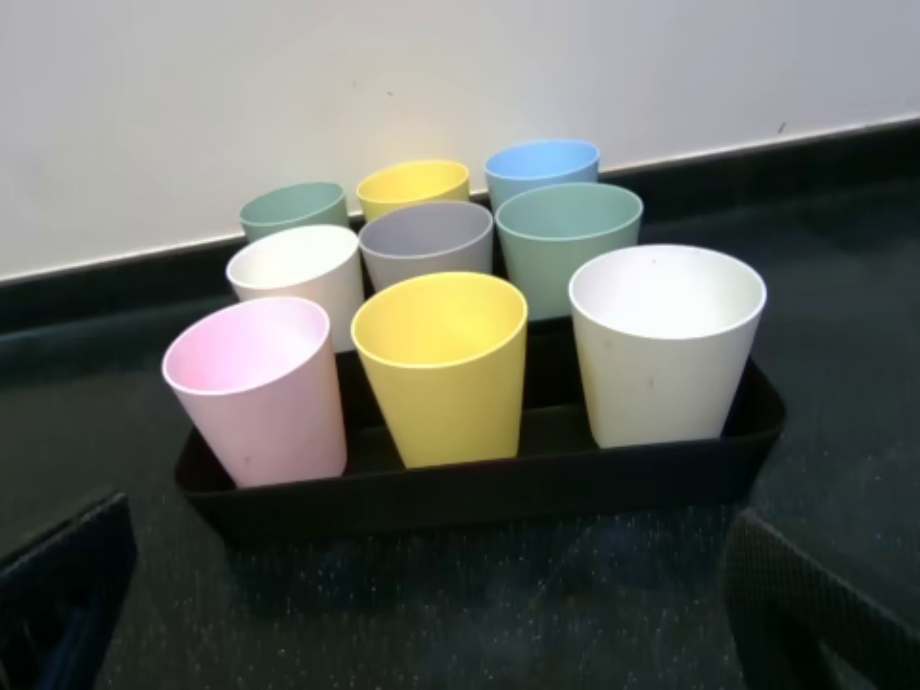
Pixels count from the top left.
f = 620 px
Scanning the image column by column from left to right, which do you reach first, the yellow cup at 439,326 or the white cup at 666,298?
the yellow cup
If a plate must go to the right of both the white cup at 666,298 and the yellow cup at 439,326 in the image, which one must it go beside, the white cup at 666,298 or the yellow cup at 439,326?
the white cup
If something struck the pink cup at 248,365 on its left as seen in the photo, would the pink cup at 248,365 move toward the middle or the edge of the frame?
the middle
